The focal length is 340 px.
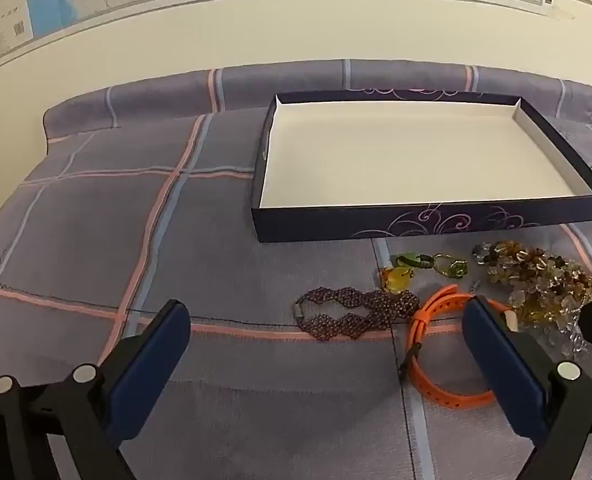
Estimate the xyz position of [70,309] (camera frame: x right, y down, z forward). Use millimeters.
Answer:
(-162, 53, 200)

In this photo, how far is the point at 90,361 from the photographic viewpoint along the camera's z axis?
17.3 centimetres

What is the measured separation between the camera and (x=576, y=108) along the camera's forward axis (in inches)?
14.25

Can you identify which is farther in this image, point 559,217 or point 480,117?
point 480,117

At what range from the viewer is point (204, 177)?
292 millimetres

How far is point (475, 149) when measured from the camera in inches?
11.50

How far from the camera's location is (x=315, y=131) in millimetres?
327

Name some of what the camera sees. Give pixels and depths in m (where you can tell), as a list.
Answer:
- shallow navy box [426,221]: 0.217 m
- purple beaded bracelet [354,310]

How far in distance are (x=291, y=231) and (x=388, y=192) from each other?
8.9 cm

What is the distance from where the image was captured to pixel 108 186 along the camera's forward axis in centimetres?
29.0

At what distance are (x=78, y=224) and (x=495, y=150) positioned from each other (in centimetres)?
40.3

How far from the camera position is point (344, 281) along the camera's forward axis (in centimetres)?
20.8

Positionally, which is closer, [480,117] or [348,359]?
[348,359]

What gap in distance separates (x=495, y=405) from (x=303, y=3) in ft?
1.413

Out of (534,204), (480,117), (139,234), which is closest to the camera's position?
(534,204)

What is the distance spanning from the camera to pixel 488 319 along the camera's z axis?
0.090 m

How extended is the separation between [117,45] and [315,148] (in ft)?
1.089

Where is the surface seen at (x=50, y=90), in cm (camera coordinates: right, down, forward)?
(-41.1, -22.8, 40.8)
